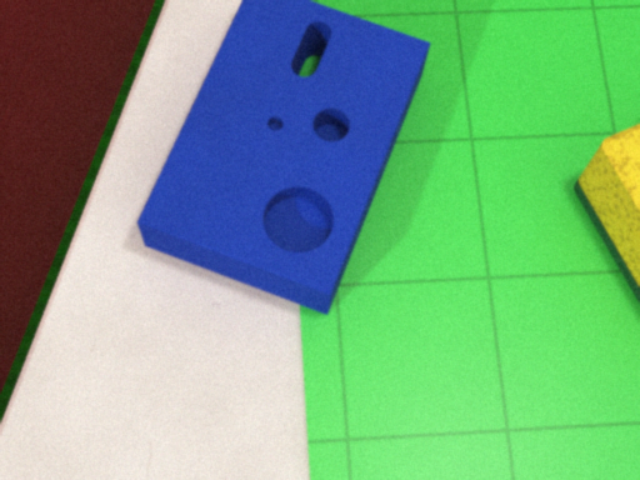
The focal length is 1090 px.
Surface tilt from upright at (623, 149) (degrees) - 90°
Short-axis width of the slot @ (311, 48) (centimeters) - 1 cm
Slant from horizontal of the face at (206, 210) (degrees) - 0°
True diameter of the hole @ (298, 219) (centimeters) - 2 cm
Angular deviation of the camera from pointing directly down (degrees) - 20°
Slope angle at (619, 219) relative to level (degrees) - 90°
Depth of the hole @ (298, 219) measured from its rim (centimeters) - 1 cm
